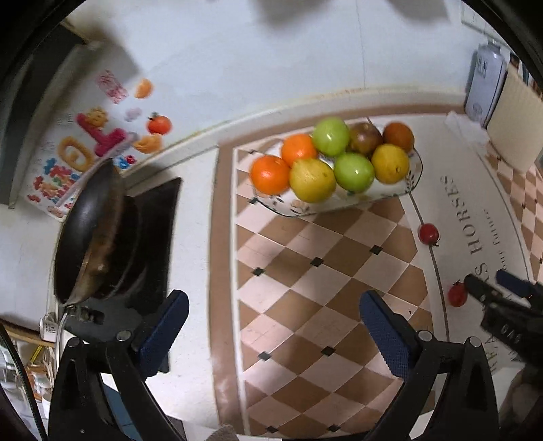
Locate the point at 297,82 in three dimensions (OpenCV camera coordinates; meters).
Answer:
(0.045, -0.277, 0.316)

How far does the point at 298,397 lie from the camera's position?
0.198 meters

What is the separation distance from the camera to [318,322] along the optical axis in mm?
234

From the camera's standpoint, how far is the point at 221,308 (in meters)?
0.275

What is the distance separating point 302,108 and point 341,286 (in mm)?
336

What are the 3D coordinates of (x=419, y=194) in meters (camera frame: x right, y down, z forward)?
(0.222, -0.055, 0.256)

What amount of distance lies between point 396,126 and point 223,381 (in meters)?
0.441

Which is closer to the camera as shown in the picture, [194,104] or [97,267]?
[97,267]

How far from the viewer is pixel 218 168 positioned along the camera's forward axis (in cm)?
39.2

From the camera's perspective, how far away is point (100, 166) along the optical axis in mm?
318

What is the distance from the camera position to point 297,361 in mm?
220

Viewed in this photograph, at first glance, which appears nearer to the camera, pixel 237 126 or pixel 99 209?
pixel 99 209

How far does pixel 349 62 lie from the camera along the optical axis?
0.269 m

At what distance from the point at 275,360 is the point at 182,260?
0.219 m

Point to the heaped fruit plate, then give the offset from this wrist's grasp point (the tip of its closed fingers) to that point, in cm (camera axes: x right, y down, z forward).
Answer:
(339, 204), offset (9.2, -7.1, 14.3)

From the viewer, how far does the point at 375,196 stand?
0.845ft

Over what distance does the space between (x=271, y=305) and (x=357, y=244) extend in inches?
5.44

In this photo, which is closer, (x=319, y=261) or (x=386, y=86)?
(x=319, y=261)
